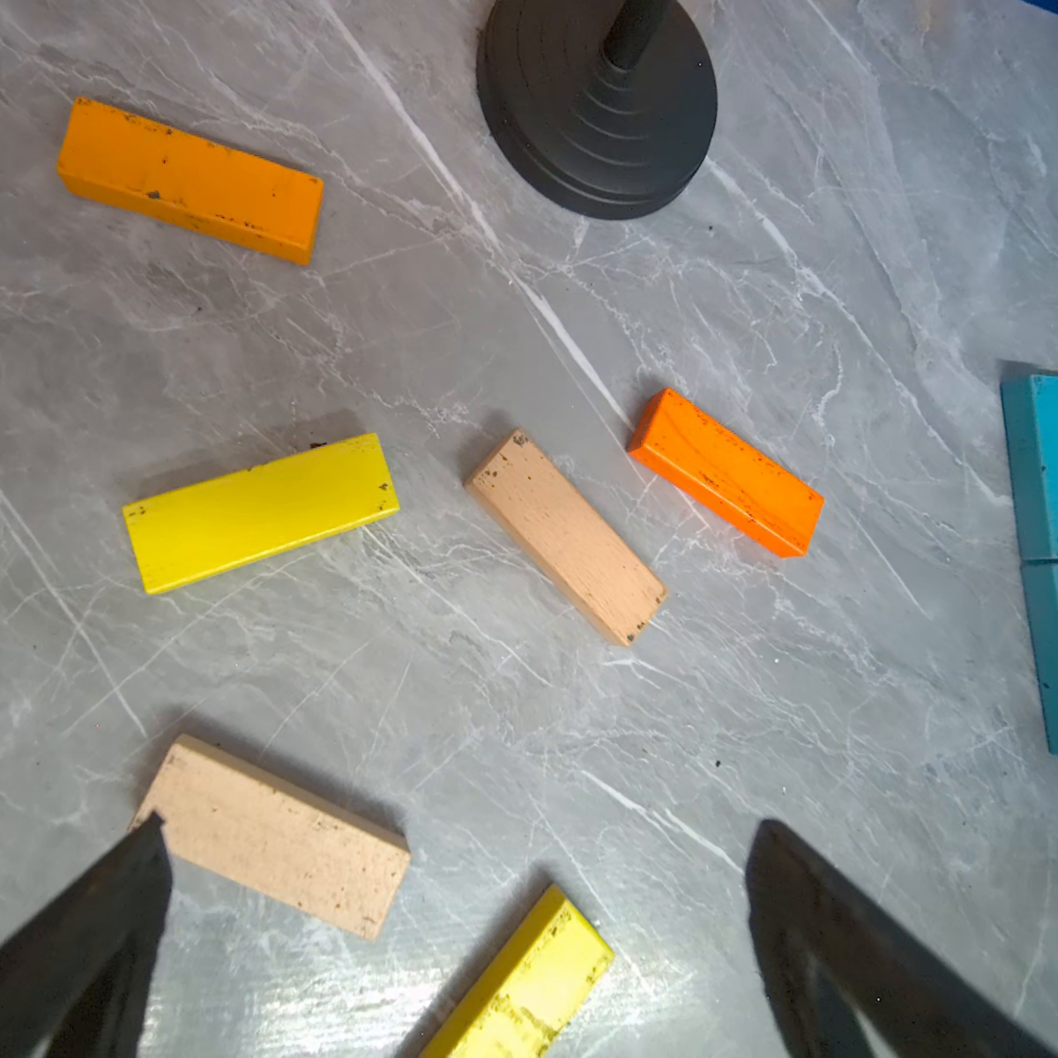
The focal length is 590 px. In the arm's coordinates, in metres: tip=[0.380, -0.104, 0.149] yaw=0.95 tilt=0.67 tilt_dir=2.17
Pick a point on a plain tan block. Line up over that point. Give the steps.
Plain tan block: at (267, 835)
Going straight down, the gripper lands at: (374, 719)
Error right in the image ≈ -0.035 m
Error up in the image ≈ -0.031 m
Image right, in the arm's axes = (cos(yaw), sin(yaw)) = (cos(0.95), sin(0.95)) = (0.582, 0.813)
Image up, in the arm's axes = (-sin(yaw), cos(yaw)) = (-0.813, 0.582)
Move = error right × image right + error up × image up = -0.035 × (0.582, 0.813) + (-0.031) × (-0.813, 0.582) = (0.005, -0.046) m
Goal = tip + move = (0.380, -0.104) + (0.005, -0.046) = (0.385, -0.150) m
Length of the move = √(0.005² + (-0.046)²) = 0.046 m
Lined up to begin with (within 0.02 m)? 0.046 ≥ 0.02, so no
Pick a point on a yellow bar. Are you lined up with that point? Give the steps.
Yellow bar: at (244, 516)
Going straight down, the gripper lands at: (374, 719)
Error right in the image ≈ -0.047 m
Error up in the image ≈ 0.068 m
Image right, in the arm's axes = (cos(yaw), sin(yaw)) = (cos(0.95), sin(0.95)) = (0.582, 0.813)
Image up, in the arm's axes = (-sin(yaw), cos(yaw)) = (-0.813, 0.582)
Move = error right × image right + error up × image up = -0.047 × (0.582, 0.813) + 0.068 × (-0.813, 0.582) = (-0.083, 0.001) m
Goal = tip + move = (0.380, -0.104) + (-0.083, 0.001) = (0.297, -0.103) m
Length of the move = √((-0.083)² + 0.001²) = 0.083 m
Lined up (within 0.02 m)? 0.083 ≥ 0.02, so no
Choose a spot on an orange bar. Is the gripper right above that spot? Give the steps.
Orange bar: at (685, 446)
Going straight down, the gripper lands at: (374, 719)
Error right in the image ≈ 0.128 m
Error up in the image ≈ 0.101 m
Image right, in the arm's axes = (cos(yaw), sin(yaw)) = (cos(0.95), sin(0.95)) = (0.582, 0.813)
Image up, in the arm's axes = (-sin(yaw), cos(yaw)) = (-0.813, 0.582)
Move = error right × image right + error up × image up = 0.128 × (0.582, 0.813) + 0.101 × (-0.813, 0.582) = (-0.008, 0.163) m
Goal = tip + move = (0.380, -0.104) + (-0.008, 0.163) = (0.372, 0.059) m
Length of the move = √((-0.008)² + 0.163²) = 0.163 m
Lined up (within 0.02 m)? 0.163 ≥ 0.02, so no
